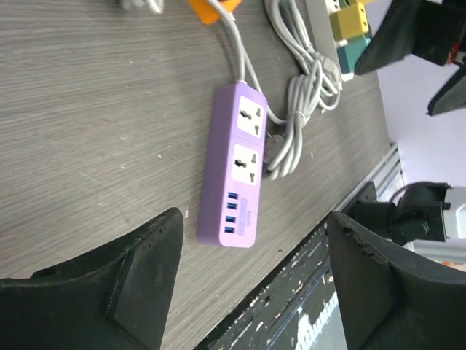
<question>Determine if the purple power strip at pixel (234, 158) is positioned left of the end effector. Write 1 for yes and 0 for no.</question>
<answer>1</answer>
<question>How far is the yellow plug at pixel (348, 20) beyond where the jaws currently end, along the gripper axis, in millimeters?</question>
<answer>376 mm.</answer>
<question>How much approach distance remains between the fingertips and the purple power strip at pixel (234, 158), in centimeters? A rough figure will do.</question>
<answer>12 cm.</answer>
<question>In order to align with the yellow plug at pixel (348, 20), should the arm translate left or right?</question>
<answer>Right.</answer>
